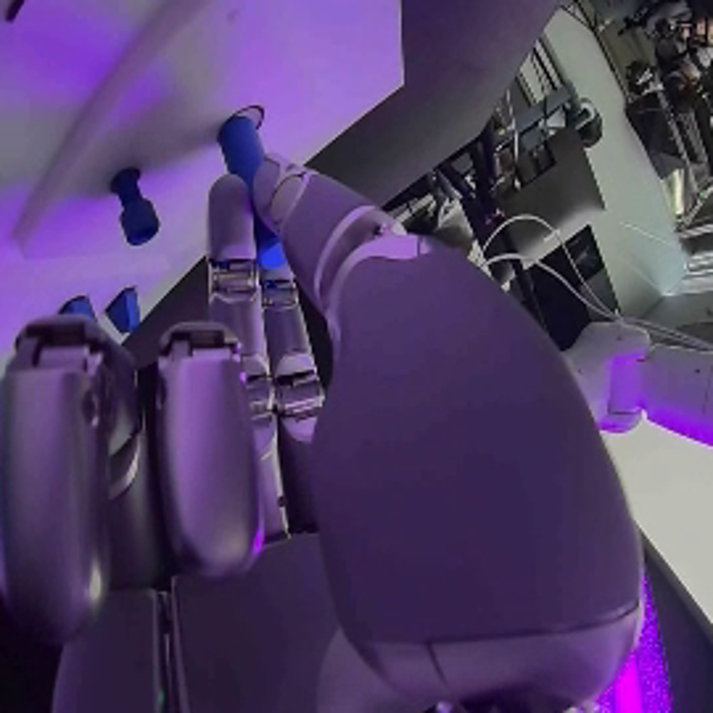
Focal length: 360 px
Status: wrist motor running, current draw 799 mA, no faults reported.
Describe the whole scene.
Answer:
A jointed robotic hand fills much of the view, lit in purple, beside a pale panel with blue pieces on or near it. Behind it on the right are loose white cables, a pale work surface and a cluttered area of dark equipment.
Depth reading at pixel x=157, y=40 (m)? Digits only.
Answer:
0.069
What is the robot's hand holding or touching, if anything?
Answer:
It is gripping a blue cylindrical peg between its thumb and fingers.
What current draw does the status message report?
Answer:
799 mA
For my depth test, please say which of the short blue peg near x=130, y=204 and pixel x=93, y=80 is the farther object.
Answer:
short blue peg near x=130, y=204
How much distance separates the camera from pixel x=212, y=14 (m)? Digits only.
Answer:
0.074
Tell me the distance between the camera and pixel x=534, y=122. Report lengths in m. Digits only.
Answer:
1.208
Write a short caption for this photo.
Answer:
A robotic hand reaches toward a pale surface under purple light.
